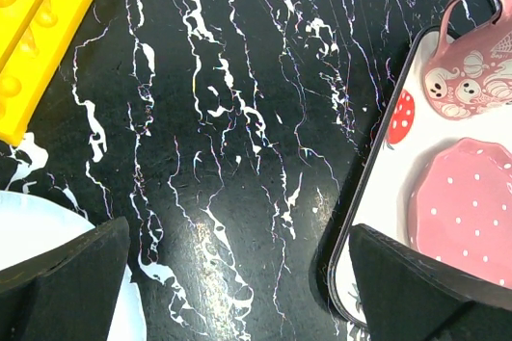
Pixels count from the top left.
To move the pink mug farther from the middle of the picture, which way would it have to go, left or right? right
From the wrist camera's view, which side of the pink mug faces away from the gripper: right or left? right
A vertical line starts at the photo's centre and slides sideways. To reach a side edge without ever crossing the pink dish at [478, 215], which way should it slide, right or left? left
